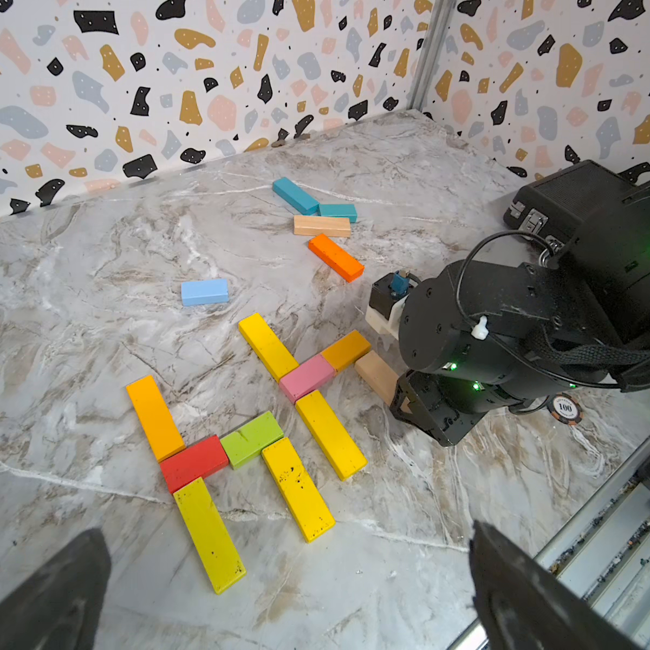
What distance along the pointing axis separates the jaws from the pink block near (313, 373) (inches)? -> 11.4 in forward.
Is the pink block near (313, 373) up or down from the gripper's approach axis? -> To aim directly at the pink block near (313, 373), the end effector must shift, in its own frame, down.
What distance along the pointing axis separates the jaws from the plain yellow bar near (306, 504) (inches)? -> 6.9 in forward.
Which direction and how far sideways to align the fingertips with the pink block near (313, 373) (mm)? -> For the pink block near (313, 373): 29 mm to the right.
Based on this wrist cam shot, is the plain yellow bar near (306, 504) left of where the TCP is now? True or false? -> false
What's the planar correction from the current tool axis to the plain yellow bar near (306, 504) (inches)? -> Aligning the claw with the plain yellow bar near (306, 504) in the end effector's frame takes 0.7 in to the right and 7.6 in down.
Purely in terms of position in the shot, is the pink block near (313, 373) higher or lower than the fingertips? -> In the shot, the pink block near (313, 373) appears higher than the fingertips.
